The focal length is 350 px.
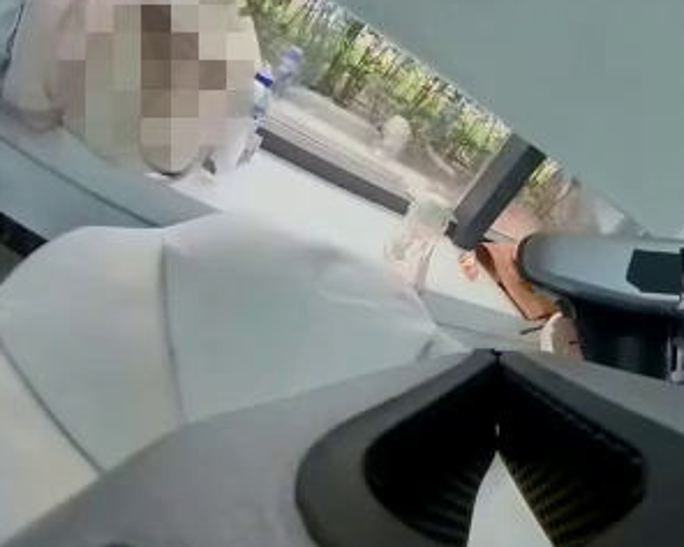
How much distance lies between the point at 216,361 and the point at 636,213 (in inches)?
51.89

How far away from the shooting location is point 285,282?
0.616 m

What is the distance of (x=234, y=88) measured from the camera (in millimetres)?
747

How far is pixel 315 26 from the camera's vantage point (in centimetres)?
98.7

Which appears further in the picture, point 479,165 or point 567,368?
point 479,165

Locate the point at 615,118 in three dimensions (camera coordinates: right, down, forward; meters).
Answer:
(0.757, -0.424, 0.713)

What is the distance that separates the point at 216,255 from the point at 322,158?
1.526 feet

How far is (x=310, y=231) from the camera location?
658mm

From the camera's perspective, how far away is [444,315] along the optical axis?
899 millimetres

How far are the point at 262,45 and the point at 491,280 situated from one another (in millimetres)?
1006

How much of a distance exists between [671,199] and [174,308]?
153.5 centimetres

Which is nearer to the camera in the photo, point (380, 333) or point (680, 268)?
point (680, 268)

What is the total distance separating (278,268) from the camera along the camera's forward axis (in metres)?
0.612

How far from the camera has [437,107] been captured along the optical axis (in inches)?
44.67

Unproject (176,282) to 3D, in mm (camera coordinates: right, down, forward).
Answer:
(-247, 20, 561)

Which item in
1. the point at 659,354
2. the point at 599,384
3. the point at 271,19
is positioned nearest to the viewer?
the point at 599,384

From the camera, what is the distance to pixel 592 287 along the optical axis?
12.9cm

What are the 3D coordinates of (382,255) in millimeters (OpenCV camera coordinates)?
(92, -42, 838)

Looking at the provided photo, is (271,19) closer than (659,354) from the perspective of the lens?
No

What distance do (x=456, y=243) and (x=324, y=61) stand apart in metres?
0.750

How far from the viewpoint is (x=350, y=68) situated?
1.087 m

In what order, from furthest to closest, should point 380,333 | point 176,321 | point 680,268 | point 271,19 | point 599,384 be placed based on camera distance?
point 271,19 → point 380,333 → point 176,321 → point 680,268 → point 599,384

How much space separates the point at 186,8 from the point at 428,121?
2.885 ft
